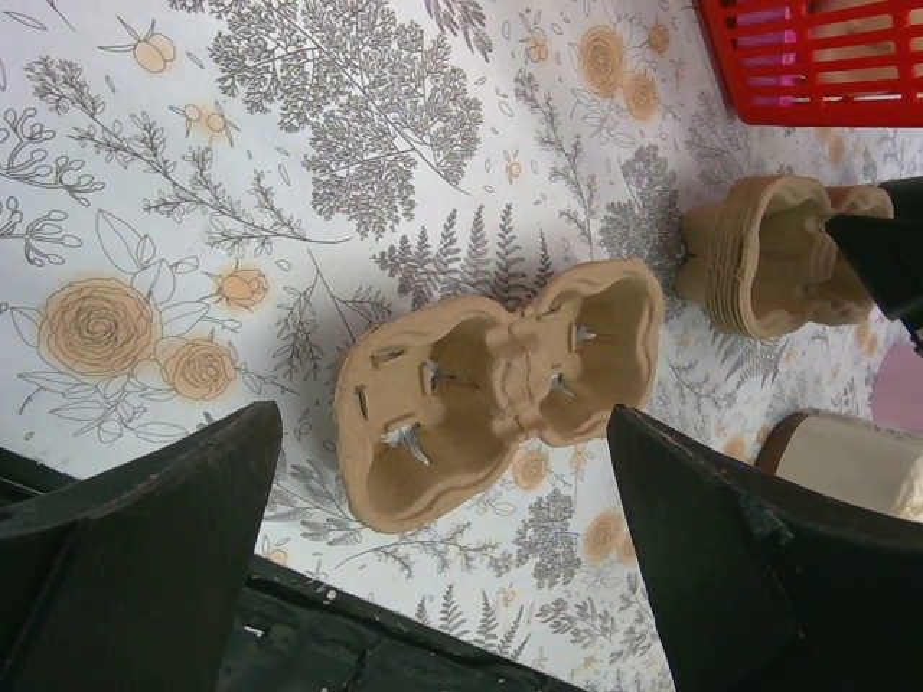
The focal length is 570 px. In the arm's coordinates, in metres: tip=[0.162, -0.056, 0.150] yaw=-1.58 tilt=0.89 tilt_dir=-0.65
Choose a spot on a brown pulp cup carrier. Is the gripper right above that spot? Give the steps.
Brown pulp cup carrier: at (447, 385)
Going straight down, the gripper lands at: (269, 342)
Offset right in the image ≈ 0.090 m
Offset up in the image ≈ -0.031 m
Image right, in the arm's axes = (cos(yaw), sin(yaw)) = (cos(-1.58), sin(-1.58)) = (-0.009, -1.000)
Image up, in the arm's axes = (-sin(yaw), cos(yaw)) = (1.000, -0.009)
Move = offset right · image right + offset up · image up = 0.090 · (-0.009, -1.000) + (-0.031) · (1.000, -0.009) = (-0.032, -0.090) m
Goal = tip + move = (0.162, -0.056) + (-0.032, -0.090) = (0.130, -0.146) m
Distance to move = √((-0.032)² + (-0.090)²) = 0.096 m
Lined up (within 0.02 m)? 0.096 ≥ 0.02, so no
